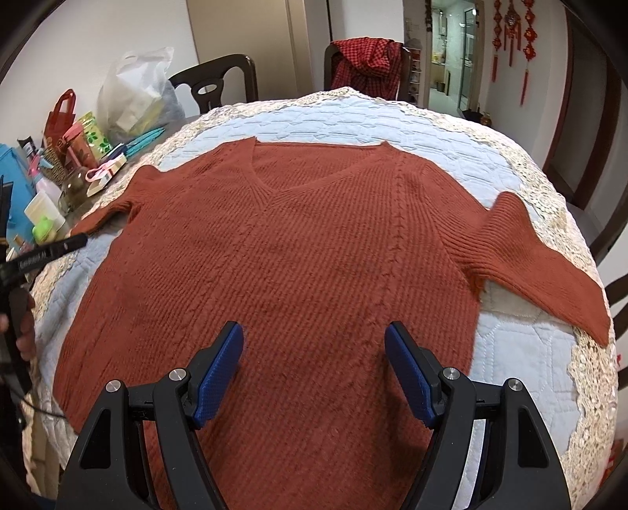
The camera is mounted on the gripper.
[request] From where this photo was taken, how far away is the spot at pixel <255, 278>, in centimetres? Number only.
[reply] 15.9
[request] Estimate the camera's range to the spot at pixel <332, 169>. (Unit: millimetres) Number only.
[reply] 241
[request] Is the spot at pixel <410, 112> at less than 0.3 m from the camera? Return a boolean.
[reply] False
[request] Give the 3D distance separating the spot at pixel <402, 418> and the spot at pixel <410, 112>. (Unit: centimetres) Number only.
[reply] 48.0
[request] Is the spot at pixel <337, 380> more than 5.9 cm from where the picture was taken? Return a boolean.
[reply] True
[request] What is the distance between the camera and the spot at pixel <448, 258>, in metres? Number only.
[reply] 0.150
